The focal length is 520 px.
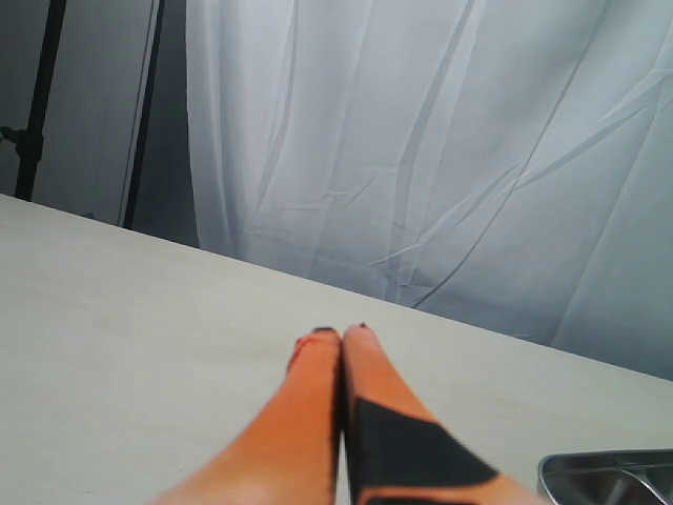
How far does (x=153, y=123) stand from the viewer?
1042 mm

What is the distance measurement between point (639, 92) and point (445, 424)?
511 mm

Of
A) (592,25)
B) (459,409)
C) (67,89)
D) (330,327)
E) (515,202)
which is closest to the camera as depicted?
(459,409)

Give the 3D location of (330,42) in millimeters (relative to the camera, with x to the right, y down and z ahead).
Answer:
(-6, -250, 697)

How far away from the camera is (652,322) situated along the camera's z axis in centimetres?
78.6

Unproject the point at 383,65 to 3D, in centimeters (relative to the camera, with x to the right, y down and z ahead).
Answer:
(6.6, -22.1, 70.5)

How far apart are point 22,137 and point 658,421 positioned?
892mm

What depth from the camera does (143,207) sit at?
1103 mm

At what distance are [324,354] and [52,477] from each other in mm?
314

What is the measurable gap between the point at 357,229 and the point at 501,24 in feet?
1.11

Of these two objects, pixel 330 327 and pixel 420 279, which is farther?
pixel 420 279

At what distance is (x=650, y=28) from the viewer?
667mm

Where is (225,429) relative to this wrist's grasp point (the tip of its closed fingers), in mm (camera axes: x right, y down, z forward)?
(-87, 124, 286)

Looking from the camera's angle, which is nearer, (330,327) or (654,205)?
(330,327)

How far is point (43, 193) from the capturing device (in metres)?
1.09

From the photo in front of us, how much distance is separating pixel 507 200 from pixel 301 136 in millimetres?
311

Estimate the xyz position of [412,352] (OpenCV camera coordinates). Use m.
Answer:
(0.090, 0.144, 0.604)

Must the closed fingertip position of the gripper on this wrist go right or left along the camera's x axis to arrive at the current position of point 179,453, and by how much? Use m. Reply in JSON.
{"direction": "left", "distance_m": 0.112}

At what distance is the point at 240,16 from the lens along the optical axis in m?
0.70

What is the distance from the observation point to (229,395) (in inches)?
17.50

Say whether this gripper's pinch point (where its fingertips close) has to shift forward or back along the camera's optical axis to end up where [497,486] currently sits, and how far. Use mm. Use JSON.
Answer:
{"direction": "back", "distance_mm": 58}

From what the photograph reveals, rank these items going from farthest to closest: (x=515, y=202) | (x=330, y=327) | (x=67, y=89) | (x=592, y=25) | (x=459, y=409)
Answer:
(x=67, y=89) > (x=515, y=202) > (x=592, y=25) > (x=330, y=327) > (x=459, y=409)

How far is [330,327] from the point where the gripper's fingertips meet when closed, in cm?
49.2

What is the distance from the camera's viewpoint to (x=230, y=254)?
2.703ft

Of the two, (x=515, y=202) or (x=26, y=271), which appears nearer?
(x=26, y=271)

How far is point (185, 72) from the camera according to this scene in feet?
2.51

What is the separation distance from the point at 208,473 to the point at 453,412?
1.622ft
